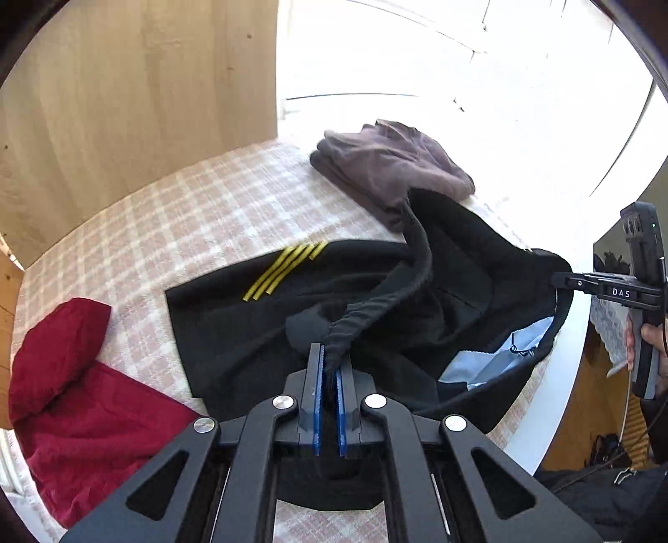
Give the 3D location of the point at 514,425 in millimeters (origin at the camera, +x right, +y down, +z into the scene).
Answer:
(212, 163, 201)

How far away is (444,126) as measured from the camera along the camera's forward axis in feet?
1.981

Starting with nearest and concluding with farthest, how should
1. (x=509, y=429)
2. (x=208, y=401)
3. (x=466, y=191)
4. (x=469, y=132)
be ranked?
(x=208, y=401)
(x=509, y=429)
(x=466, y=191)
(x=469, y=132)

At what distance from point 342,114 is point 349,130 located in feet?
0.315

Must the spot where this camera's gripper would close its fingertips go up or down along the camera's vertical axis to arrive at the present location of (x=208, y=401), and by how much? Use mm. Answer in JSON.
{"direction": "down", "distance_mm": 56}

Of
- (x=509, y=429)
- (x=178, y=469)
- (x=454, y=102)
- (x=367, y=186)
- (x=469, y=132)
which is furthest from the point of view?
(x=454, y=102)

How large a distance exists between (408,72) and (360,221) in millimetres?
655

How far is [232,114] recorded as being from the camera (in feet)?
1.087

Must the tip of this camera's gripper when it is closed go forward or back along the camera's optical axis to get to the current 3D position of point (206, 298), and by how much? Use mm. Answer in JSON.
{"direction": "forward", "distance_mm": 92}

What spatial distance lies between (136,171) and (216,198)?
6.31 inches

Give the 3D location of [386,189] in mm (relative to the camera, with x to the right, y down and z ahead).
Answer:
(76, -123, 317)

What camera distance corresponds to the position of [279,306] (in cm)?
22.5

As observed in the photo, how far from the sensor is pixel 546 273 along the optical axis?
7.88 inches

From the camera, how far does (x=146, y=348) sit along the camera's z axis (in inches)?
7.82

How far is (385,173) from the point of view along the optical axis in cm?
32.3

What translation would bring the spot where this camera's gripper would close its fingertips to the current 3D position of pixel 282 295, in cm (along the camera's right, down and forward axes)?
(-4.3, -2.4, 10.5)

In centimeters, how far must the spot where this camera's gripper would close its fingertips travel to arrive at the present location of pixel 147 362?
18.9

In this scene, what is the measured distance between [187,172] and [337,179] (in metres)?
0.239

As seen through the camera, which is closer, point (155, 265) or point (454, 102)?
point (155, 265)

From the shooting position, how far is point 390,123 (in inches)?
16.36

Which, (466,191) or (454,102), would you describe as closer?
(466,191)

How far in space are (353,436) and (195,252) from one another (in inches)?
10.53

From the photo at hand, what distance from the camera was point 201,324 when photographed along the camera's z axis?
209mm

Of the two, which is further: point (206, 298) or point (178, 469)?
point (206, 298)

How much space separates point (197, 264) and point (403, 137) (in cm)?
38.5

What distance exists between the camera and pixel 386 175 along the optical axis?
12.68 inches

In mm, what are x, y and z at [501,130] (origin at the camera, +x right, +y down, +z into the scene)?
(778, -688, 800)
